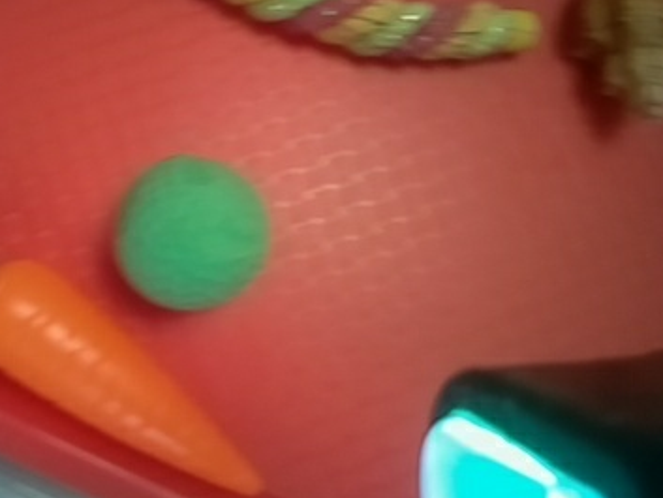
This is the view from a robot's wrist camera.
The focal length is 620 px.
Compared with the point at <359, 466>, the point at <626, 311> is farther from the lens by 2.9 centimetres.
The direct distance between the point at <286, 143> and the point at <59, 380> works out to 9.3 centimetres.
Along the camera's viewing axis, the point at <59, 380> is 14.3 centimetres out.
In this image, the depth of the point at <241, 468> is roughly 16.2 centimetres.
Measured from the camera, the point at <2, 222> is 16.2 centimetres away.
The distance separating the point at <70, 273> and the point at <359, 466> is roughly 10.1 centimetres.
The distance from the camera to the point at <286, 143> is 18.6 centimetres.
